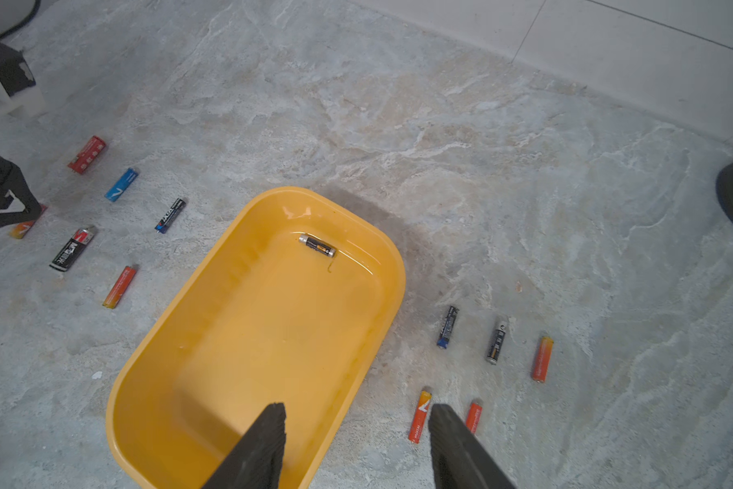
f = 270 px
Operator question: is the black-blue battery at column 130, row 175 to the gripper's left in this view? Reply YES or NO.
YES
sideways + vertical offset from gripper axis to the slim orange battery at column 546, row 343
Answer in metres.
0.194 m to the right and 0.113 m down
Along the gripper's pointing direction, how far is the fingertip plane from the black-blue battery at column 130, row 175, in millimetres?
285 mm
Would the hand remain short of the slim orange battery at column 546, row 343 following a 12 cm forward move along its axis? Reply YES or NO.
YES
